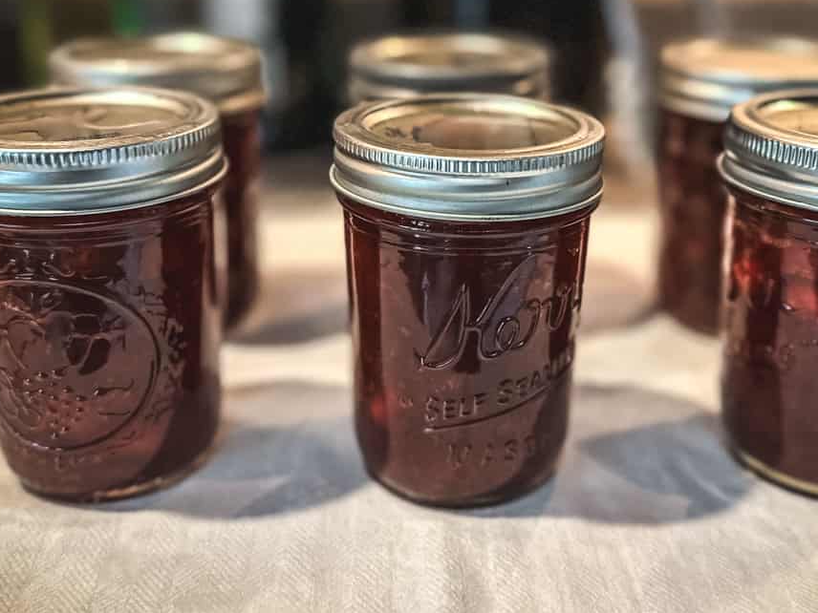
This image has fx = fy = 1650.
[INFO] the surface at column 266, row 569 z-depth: 40.5 cm
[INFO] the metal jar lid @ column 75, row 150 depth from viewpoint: 39.9 cm
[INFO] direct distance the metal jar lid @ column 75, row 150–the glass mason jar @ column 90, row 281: 3.3 cm
